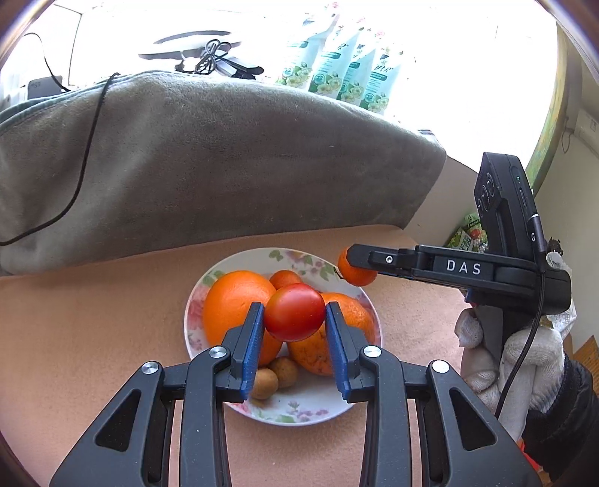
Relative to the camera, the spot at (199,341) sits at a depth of 15.8 centimeters.
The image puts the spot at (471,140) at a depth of 131.6 centimeters.
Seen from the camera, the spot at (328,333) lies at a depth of 10.0 centimeters.
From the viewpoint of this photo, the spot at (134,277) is 19.7 centimeters away.
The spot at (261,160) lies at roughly 20.7 centimeters from the camera.
